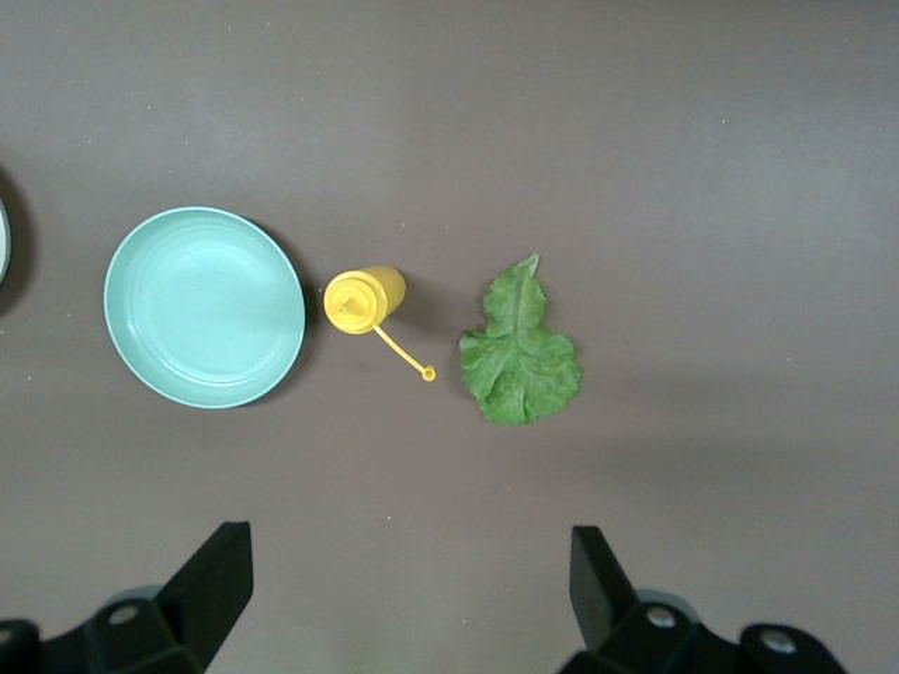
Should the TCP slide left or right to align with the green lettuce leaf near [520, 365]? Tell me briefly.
For the green lettuce leaf near [520, 365], it's right.
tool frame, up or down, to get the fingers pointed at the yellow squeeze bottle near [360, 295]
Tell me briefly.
It's up.
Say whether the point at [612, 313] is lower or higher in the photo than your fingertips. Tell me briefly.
The point at [612, 313] is higher in the photo.
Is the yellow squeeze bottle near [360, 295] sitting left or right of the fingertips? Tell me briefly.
Left, judging by the image.
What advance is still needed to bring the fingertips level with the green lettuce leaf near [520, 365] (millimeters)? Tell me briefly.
It's 382 millimetres.
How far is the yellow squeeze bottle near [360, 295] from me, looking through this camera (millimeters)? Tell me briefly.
It's roughly 394 millimetres from the lens.
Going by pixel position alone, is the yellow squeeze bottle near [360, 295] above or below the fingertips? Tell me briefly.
The yellow squeeze bottle near [360, 295] appears above the fingertips in the picture.
